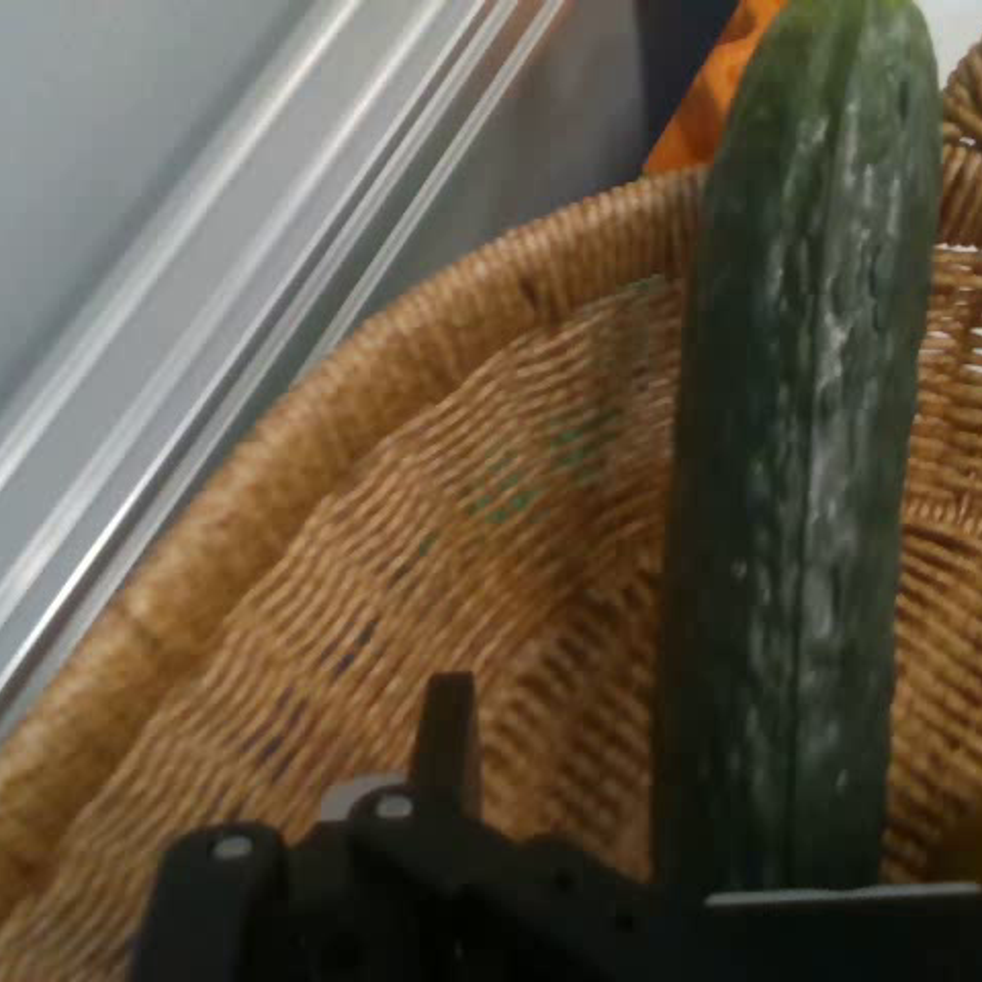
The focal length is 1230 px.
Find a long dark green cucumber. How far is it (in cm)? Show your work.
Position in the image: (796, 397)
Edges: (676, 435), (904, 455)
Span in the image = √((904 − 676)² + (455 − 435)²) = 229 px
Real span ≈ 3.6 cm
Distance = focal length × real span ÷ span in the image = 1230 × 3.6 ÷ 229 = 19.3 cm
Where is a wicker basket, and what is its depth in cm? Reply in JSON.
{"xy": [447, 502], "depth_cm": 25.0}
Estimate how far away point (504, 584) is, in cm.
26.3
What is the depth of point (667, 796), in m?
0.190
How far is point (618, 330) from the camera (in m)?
0.251
